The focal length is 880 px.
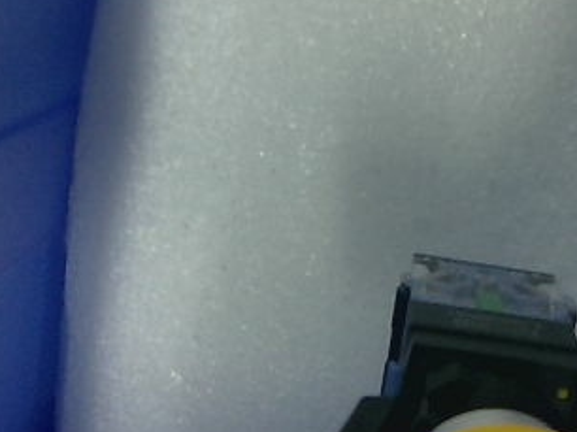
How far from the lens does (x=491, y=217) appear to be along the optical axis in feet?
0.751

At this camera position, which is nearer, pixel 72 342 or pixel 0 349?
pixel 0 349

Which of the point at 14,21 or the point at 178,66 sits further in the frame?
the point at 178,66

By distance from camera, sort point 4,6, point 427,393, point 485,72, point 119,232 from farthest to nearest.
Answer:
point 119,232 > point 485,72 > point 4,6 > point 427,393

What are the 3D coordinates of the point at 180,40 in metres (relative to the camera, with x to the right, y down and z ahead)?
(-0.027, -0.044, 0.226)

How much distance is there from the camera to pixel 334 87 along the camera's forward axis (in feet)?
0.737

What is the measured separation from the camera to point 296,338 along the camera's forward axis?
246 mm

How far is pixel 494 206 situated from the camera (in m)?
0.228

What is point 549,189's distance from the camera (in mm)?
224

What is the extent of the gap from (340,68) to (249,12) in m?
0.027

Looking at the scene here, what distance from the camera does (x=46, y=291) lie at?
0.816 feet

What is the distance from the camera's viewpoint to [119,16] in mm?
227

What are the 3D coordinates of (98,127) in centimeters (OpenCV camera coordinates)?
(-4.8, -2.3, 23.6)

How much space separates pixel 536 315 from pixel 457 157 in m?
0.075

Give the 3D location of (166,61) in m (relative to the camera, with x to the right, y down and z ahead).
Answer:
(-0.031, -0.039, 0.228)

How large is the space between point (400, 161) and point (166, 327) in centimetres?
7.8

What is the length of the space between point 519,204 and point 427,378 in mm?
92

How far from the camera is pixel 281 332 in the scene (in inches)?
9.68

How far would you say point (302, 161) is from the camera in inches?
9.10

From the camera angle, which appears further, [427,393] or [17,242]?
[17,242]

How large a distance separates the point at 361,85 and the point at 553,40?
5.0 cm

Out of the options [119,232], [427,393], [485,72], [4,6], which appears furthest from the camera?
[119,232]

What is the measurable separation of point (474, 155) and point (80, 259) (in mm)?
108
